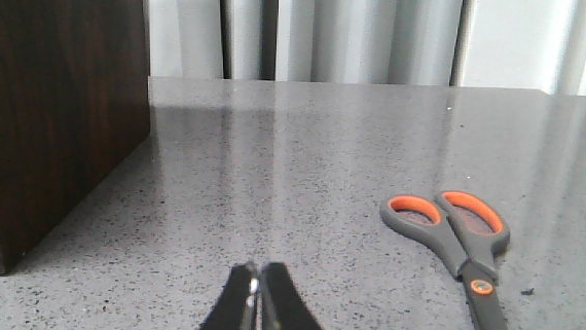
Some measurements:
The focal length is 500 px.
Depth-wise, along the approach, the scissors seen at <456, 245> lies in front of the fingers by 16.7 centimeters.
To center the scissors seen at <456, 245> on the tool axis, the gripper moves 12.0 centimeters right and 8.3 centimeters down.
